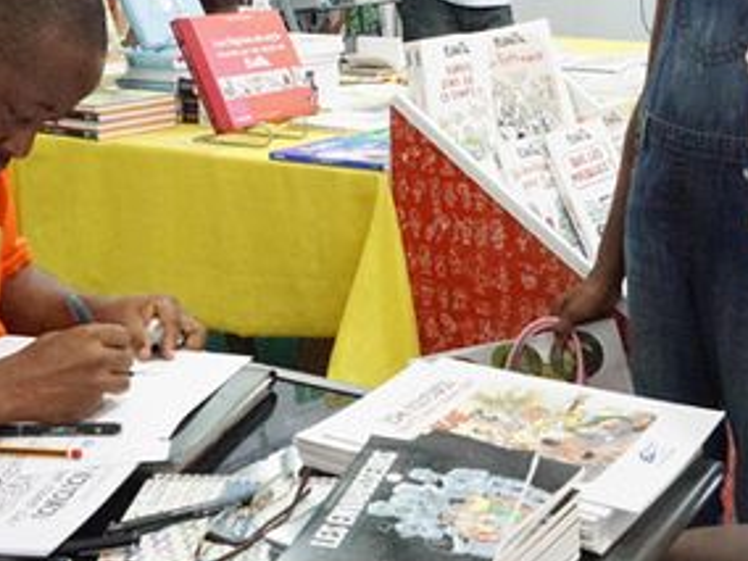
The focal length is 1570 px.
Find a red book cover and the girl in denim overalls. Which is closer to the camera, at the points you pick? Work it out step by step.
Red book cover: at (246, 69), depth: about 305.9 cm
Girl in denim overalls: at (712, 27), depth: about 196.7 cm
Compare the depths: 196.7 < 305.9
Answer: girl in denim overalls
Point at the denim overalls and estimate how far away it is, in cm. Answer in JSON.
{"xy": [709, 214], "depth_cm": 193.9}
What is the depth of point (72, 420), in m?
1.572
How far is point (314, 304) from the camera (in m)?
2.739
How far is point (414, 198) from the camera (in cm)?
250.5
